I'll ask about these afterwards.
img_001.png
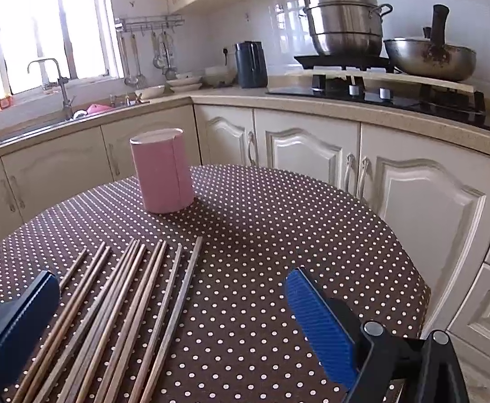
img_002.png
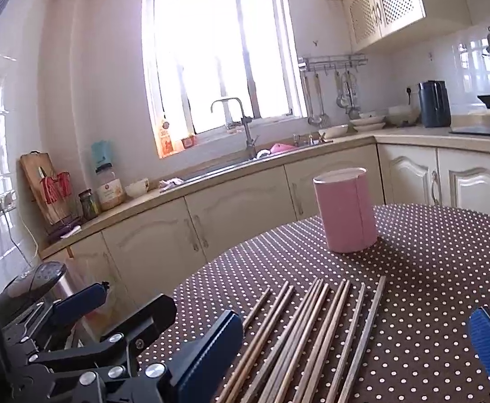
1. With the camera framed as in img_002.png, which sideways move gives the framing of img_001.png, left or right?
Right
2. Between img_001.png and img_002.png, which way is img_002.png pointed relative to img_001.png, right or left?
Left
